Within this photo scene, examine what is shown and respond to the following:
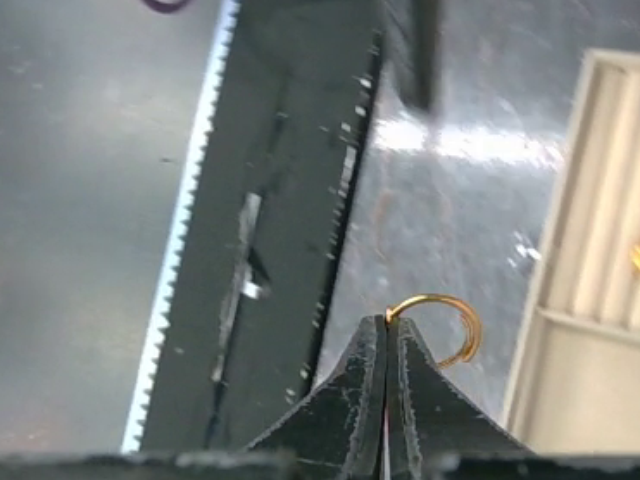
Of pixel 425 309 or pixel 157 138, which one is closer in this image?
pixel 425 309

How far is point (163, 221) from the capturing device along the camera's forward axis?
0.50 m

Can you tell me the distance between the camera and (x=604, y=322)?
0.34 m

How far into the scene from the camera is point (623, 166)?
34.7cm

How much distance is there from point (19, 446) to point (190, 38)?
329mm

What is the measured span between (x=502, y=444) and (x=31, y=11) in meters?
0.61

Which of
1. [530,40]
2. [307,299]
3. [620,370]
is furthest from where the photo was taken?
[307,299]

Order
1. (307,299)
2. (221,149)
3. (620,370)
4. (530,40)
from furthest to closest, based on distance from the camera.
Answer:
(221,149)
(307,299)
(530,40)
(620,370)

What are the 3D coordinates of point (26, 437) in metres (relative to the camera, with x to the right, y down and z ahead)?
(-0.217, 0.147, 0.526)

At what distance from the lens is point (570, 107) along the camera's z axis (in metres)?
0.38

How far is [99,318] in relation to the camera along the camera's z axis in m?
0.51

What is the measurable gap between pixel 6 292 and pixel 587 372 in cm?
44.2

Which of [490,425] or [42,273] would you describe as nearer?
[490,425]

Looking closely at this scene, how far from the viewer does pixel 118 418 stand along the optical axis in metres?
0.49

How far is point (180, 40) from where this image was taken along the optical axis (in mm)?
517

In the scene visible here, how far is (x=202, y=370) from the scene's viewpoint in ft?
1.52

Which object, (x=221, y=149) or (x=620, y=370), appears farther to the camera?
(x=221, y=149)

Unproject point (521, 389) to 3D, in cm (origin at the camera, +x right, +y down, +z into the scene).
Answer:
(11.1, 8.2, 36.2)

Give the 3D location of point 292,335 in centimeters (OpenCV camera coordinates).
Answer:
(-1.7, 6.1, 43.8)

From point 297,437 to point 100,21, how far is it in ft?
1.76

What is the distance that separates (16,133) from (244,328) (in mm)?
275

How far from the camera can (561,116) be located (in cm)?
38.1

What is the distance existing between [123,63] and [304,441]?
50.3 cm
